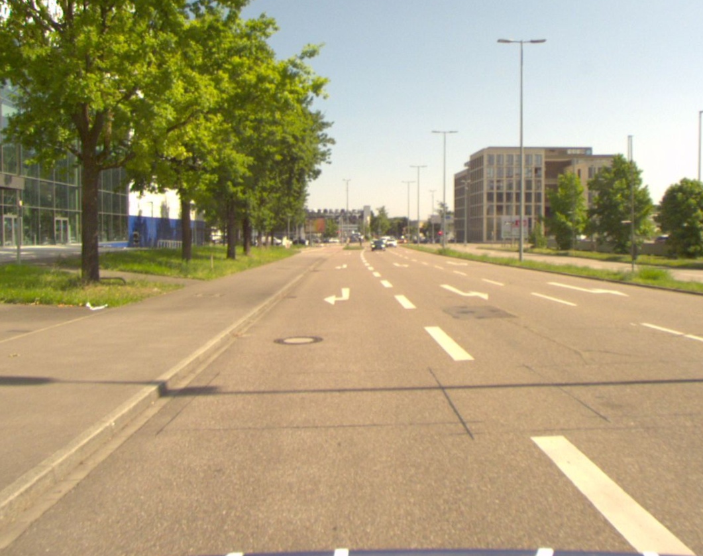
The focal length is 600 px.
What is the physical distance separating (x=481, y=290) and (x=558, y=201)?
6444 cm

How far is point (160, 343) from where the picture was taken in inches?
380

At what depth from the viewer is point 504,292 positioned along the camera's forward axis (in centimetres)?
1751

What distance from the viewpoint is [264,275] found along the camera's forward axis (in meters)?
27.3

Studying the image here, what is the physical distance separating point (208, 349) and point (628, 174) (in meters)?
62.1

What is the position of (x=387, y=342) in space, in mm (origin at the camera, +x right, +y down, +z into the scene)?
(591, 1029, 9812)

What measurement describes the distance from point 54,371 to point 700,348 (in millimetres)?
8647

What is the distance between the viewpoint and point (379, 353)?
898cm

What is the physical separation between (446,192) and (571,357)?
52.9m

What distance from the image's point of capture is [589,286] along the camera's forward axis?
18601mm

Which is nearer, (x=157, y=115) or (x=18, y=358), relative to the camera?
(x=18, y=358)

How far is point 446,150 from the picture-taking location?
59.3 m

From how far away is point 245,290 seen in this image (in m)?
19.2

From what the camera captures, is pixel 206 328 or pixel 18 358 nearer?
pixel 18 358

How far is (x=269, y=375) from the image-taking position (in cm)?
775

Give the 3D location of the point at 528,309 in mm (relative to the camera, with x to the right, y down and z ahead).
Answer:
(3920, 682, 13468)

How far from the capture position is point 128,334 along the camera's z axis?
33.5 feet

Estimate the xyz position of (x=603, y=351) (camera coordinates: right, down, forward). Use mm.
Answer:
(3531, 1020, 8548)

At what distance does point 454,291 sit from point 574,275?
712cm

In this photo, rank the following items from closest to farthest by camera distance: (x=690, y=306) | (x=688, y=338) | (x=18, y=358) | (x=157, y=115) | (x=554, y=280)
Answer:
(x=18, y=358) → (x=688, y=338) → (x=690, y=306) → (x=157, y=115) → (x=554, y=280)

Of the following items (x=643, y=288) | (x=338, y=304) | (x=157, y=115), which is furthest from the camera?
(x=643, y=288)

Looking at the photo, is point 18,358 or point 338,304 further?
point 338,304

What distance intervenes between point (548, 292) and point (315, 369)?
36.4 ft
